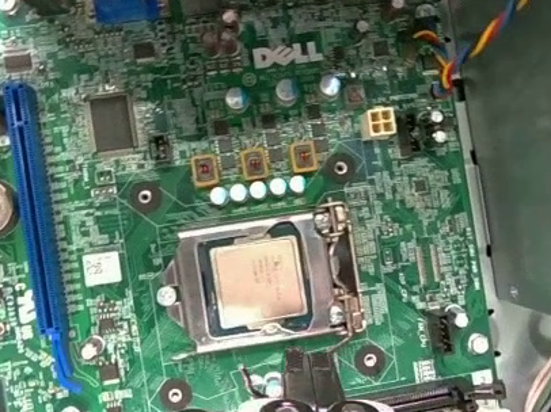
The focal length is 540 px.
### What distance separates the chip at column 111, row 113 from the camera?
The chip at column 111, row 113 sits about 20.1 centimeters away.

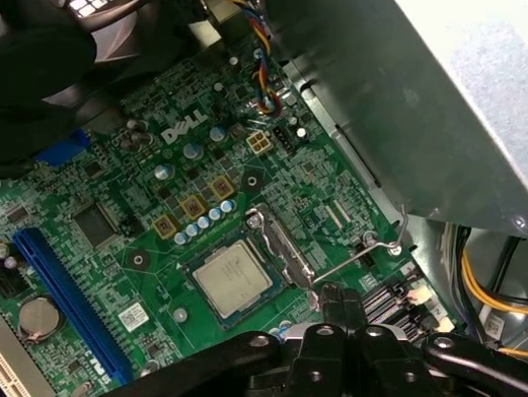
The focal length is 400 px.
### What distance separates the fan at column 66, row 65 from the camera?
The fan at column 66, row 65 sits about 13.0 centimeters away.

